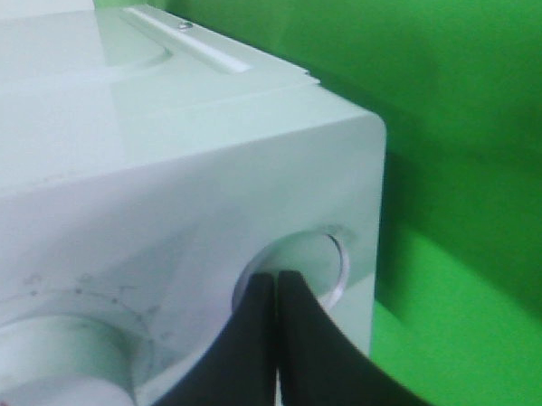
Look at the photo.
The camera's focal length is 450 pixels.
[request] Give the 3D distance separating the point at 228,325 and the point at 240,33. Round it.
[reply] 16 cm
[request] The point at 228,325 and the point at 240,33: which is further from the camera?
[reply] The point at 240,33
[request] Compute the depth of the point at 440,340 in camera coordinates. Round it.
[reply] 14 cm
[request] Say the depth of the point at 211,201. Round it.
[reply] 10 cm
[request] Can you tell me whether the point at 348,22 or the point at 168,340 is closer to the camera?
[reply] The point at 168,340
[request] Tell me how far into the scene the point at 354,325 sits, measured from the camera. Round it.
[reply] 15 cm
